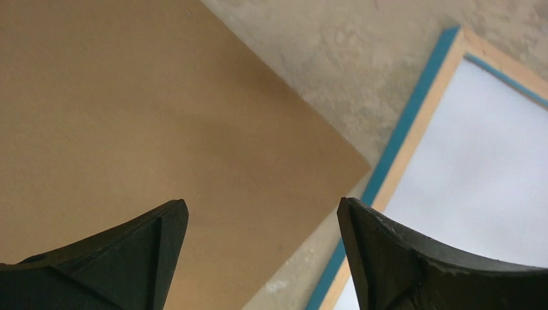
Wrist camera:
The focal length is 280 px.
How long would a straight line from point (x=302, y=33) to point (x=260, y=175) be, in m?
0.117 m.
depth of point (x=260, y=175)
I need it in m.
0.235 m.
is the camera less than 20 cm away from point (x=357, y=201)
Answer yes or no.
Yes.
